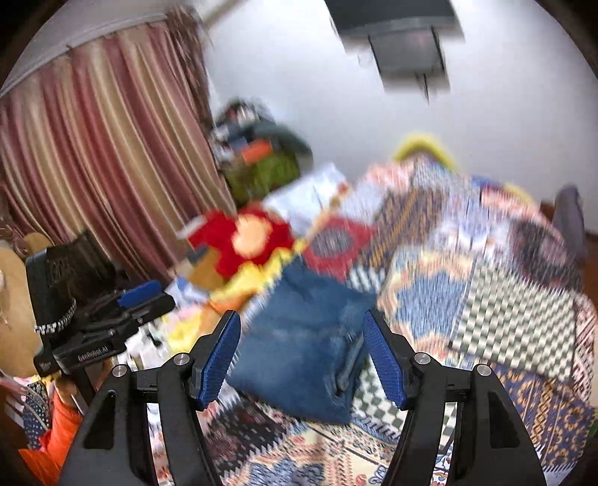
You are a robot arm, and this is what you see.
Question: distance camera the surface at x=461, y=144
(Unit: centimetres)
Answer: approximately 105.1 cm

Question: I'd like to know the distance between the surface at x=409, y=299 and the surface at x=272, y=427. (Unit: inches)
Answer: approximately 12.8 in

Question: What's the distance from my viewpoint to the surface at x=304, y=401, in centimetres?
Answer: approximately 25.9 cm

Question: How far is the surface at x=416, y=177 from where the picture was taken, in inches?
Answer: approximately 25.9 in

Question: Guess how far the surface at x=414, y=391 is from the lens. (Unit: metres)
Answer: approximately 0.065 m

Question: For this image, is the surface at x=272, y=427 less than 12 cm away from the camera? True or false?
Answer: false

